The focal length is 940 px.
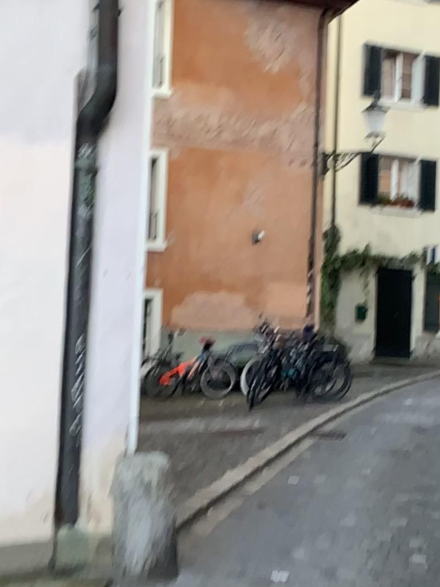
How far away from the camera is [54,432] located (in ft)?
13.6

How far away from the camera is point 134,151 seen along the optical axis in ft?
14.3

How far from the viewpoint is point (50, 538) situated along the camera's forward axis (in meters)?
4.08

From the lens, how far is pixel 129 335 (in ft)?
14.2

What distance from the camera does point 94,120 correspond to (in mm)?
4276

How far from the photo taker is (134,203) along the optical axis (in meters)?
4.36

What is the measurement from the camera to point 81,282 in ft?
13.9

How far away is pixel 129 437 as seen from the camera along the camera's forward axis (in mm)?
4347

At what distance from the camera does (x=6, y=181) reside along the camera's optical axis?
159 inches

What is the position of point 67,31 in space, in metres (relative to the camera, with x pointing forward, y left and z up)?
(4.22, 0.67, 1.16)
